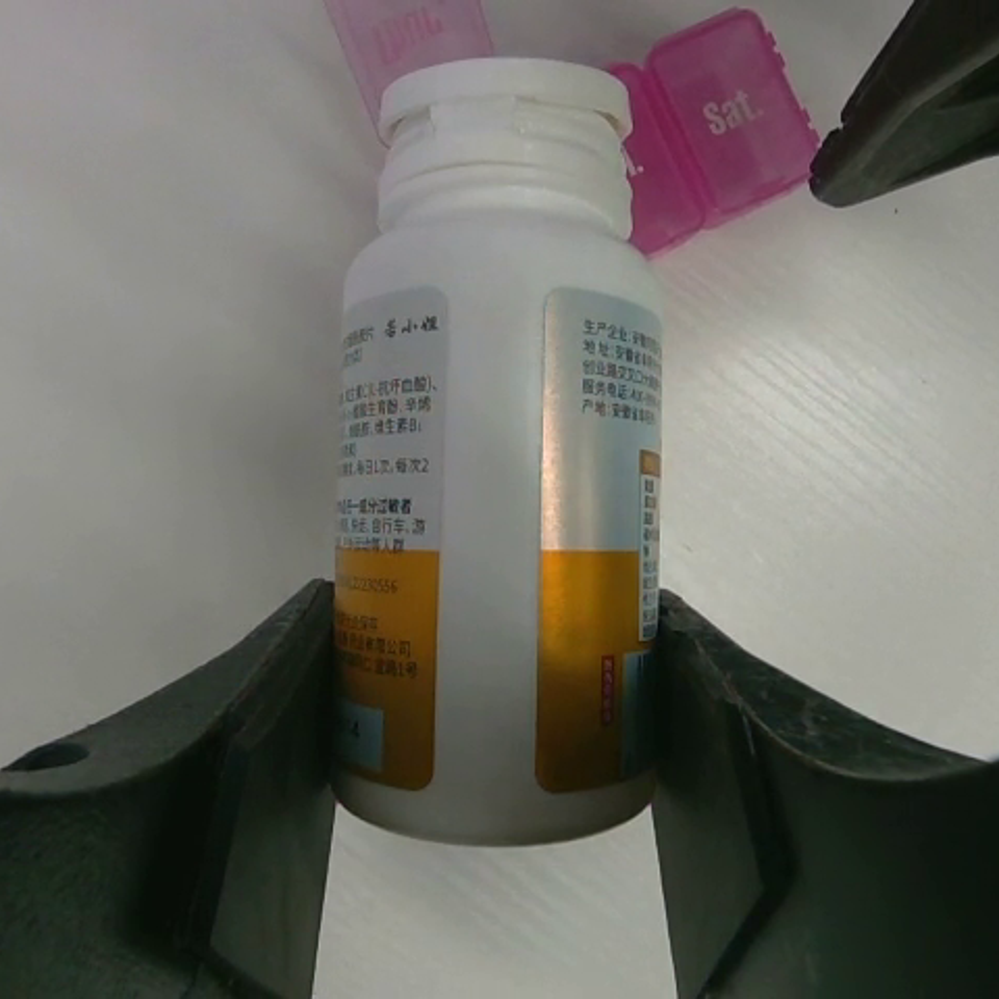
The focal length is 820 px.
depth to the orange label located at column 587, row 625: 10.8 cm
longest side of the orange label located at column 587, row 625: 6.6 cm
